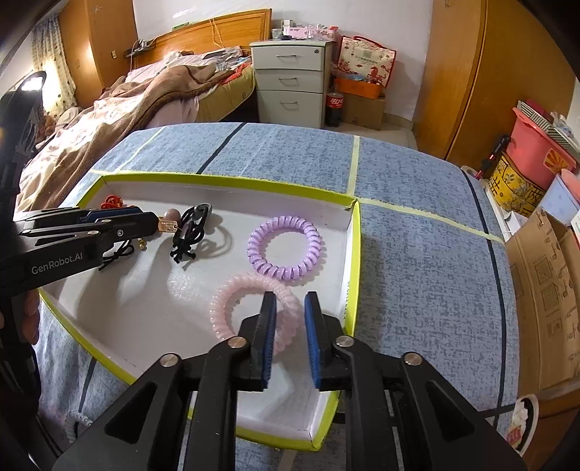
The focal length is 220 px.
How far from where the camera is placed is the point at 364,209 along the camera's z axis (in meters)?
0.181

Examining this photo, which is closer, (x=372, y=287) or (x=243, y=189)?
(x=372, y=287)

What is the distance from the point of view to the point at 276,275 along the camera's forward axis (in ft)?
0.464

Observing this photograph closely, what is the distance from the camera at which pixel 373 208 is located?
0.181 meters

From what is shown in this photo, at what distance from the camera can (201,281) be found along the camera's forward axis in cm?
14.4

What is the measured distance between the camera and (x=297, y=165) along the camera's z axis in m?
0.214

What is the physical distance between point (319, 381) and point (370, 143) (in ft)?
0.855

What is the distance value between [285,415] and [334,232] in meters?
0.129

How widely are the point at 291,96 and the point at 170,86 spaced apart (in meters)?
0.690

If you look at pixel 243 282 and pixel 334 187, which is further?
pixel 334 187

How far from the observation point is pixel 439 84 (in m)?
0.690

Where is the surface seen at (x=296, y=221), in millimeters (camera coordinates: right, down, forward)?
(6, -17, 165)

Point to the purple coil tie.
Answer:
(285, 250)

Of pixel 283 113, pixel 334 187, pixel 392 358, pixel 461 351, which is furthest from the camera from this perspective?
pixel 283 113

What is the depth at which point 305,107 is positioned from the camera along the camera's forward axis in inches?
42.69

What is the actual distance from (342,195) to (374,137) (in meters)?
1.341

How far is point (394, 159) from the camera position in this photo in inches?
8.79

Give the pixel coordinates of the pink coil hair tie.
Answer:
(232, 308)

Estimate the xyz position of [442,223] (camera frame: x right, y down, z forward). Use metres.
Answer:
(0.141, -0.019, 0.169)
